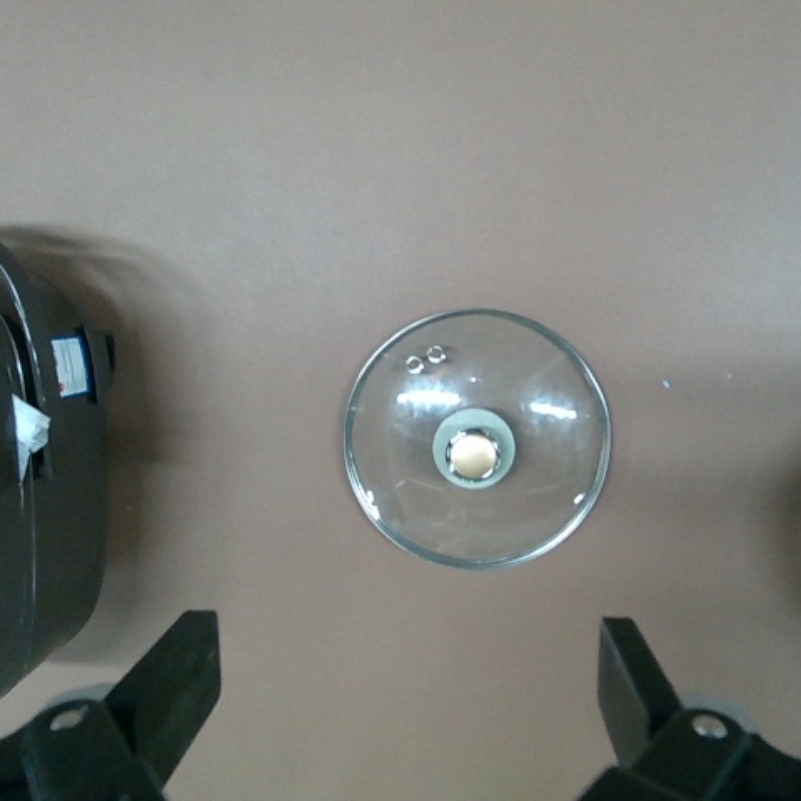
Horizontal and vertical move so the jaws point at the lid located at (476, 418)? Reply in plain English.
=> To line the gripper up with the lid located at (476, 418), it should move 3.1 centimeters right and 2.0 centimeters up.
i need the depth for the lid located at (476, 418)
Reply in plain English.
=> From the lens, the lid located at (476, 418) is about 54.7 centimeters away.
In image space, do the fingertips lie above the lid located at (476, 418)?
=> No.
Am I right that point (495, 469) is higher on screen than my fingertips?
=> Yes.
